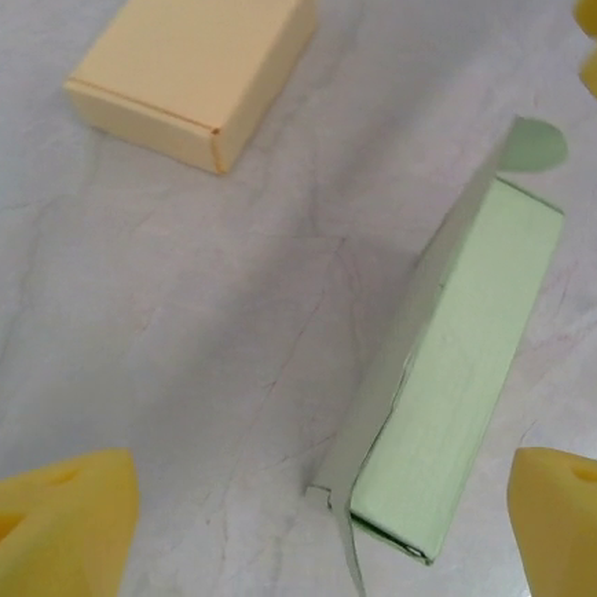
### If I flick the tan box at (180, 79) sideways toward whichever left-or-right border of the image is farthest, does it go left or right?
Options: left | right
right

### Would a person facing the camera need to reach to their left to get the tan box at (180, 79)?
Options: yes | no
no

